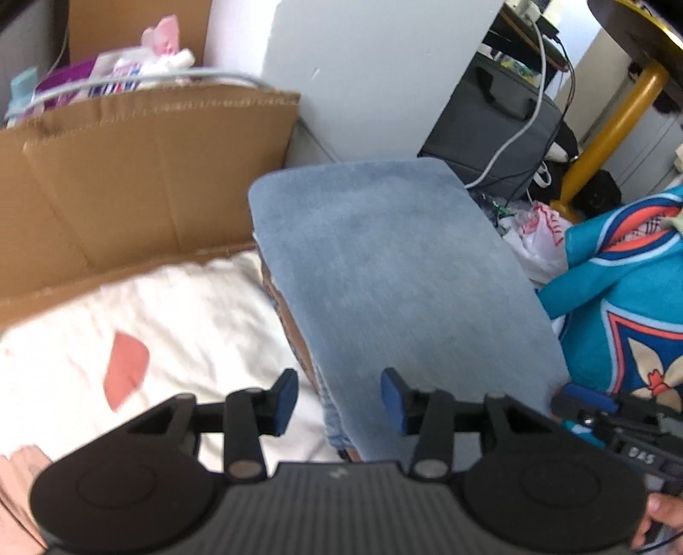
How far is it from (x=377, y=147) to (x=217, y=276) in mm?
253

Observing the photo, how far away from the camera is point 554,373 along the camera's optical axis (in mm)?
216

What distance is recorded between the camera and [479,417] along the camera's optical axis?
8.4cm

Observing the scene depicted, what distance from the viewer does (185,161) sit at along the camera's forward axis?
0.224 m

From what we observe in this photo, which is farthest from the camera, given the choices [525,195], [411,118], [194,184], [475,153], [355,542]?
[525,195]

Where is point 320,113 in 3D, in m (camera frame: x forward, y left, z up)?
(0.287, 0.020, 0.189)

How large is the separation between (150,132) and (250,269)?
18.3 centimetres

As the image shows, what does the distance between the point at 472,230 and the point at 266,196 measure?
0.624 ft

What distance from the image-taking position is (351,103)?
11.62 inches

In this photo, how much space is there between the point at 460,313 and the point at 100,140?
0.300 m

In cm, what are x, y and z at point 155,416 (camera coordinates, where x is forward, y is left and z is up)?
(7.5, 5.4, -3.5)

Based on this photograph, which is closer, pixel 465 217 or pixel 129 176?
pixel 129 176

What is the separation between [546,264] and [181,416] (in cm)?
65.2

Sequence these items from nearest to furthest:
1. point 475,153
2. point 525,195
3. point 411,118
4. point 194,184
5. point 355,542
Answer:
point 355,542
point 194,184
point 411,118
point 475,153
point 525,195

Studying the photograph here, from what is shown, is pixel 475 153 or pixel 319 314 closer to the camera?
pixel 319 314

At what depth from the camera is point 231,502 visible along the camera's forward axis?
0.047 m

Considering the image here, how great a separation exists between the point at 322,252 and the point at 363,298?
0.149 ft

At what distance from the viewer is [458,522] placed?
41 mm

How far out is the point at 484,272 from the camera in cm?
25.0

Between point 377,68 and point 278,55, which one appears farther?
point 377,68

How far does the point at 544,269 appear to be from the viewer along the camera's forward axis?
1.726ft

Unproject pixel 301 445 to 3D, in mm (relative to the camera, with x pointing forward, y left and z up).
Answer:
(265, 36, -139)

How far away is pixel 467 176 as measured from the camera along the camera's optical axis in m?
0.668
